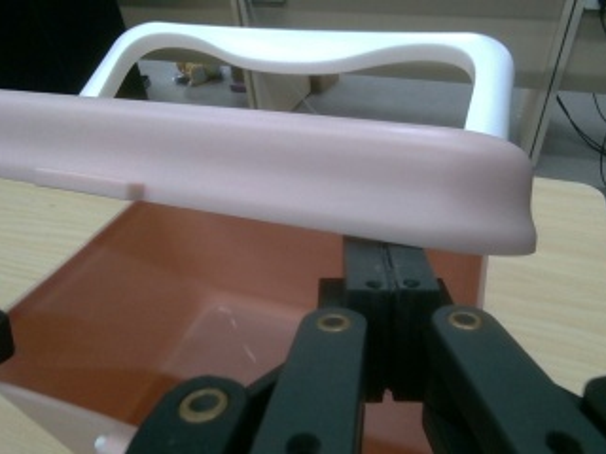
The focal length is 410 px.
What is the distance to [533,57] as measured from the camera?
132.7cm

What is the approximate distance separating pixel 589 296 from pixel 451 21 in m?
1.33

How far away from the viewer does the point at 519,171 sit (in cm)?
8.1

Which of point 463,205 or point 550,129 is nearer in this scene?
point 463,205

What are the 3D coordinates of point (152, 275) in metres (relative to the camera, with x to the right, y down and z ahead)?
(-0.103, 0.033, 0.294)

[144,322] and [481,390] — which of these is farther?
[144,322]

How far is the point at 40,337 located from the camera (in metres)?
0.22

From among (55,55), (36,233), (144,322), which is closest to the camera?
(144,322)

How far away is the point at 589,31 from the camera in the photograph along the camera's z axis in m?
1.19

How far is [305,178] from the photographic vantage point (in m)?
0.09

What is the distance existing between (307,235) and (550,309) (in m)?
0.21

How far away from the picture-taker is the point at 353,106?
212.6cm

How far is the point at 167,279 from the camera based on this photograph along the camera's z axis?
0.31m

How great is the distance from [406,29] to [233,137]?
5.184 ft

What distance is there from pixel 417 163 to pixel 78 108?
0.302 feet

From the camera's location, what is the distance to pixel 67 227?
1.552 ft

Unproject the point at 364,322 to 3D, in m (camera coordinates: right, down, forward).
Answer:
(0.011, 0.016, 0.070)

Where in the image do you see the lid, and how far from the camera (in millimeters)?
(241,174), 97 millimeters
